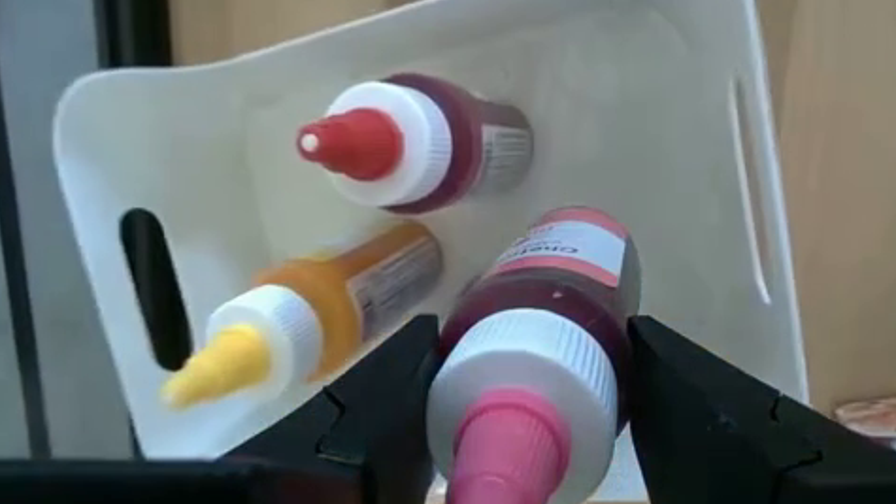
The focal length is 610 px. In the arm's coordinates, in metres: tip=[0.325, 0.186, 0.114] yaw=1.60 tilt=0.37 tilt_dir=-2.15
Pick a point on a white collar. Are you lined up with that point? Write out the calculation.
White collar: at (521, 386)
Going straight down, the gripper lands at: (527, 342)
Offset right in the picture ≈ 0.006 m
Offset up in the picture ≈ 0.003 m
Picture right, in the arm's axes = (cos(yaw), sin(yaw)) = (cos(1.60), sin(1.60)) = (-0.029, 1.000)
Picture up, in the arm's axes = (-sin(yaw), cos(yaw)) = (-1.000, -0.029)
Move = offset right × picture right + offset up × picture up = 0.006 × (-0.029, 1.000) + 0.003 × (-1.000, -0.029) = (-0.003, 0.006) m
Goal = tip + move = (0.325, 0.186) + (-0.003, 0.006) = (0.322, 0.192) m
Distance to move = √((-0.003)² + 0.006²) = 0.007 m
Lined up (within 0.02 m)? 0.007 < 0.02, so yes
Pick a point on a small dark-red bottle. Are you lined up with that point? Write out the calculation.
Small dark-red bottle: at (551, 276)
Going straight down, the gripper lands at: (527, 342)
Offset right in the picture ≈ 0.005 m
Offset up in the picture ≈ 0.014 m
Picture right, in the arm's axes = (cos(yaw), sin(yaw)) = (cos(1.60), sin(1.60)) = (-0.029, 1.000)
Picture up, in the arm's axes = (-sin(yaw), cos(yaw)) = (-1.000, -0.029)
Move = offset right × picture right + offset up × picture up = 0.005 × (-0.029, 1.000) + 0.014 × (-1.000, -0.029) = (-0.014, 0.005) m
Goal = tip + move = (0.325, 0.186) + (-0.014, 0.005) = (0.311, 0.191) m
Distance to move = √((-0.014)² + 0.005²) = 0.015 m
Lined up (within 0.02 m)? 0.015 < 0.02, so yes
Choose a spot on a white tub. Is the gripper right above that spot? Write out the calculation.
White tub: at (691, 61)
Going straight down, the gripper lands at: (527, 342)
Offset right in the picture ≈ 0.029 m
Offset up in the picture ≈ 0.062 m
Picture right, in the arm's axes = (cos(yaw), sin(yaw)) = (cos(1.60), sin(1.60)) = (-0.029, 1.000)
Picture up, in the arm's axes = (-sin(yaw), cos(yaw)) = (-1.000, -0.029)
Move = offset right × picture right + offset up × picture up = 0.029 × (-0.029, 1.000) + 0.062 × (-1.000, -0.029) = (-0.063, 0.027) m
Goal = tip + move = (0.325, 0.186) + (-0.063, 0.027) = (0.262, 0.213) m
Distance to move = √((-0.063)² + 0.027²) = 0.069 m
Lined up (within 0.02 m)? 0.069 ≥ 0.02, so no
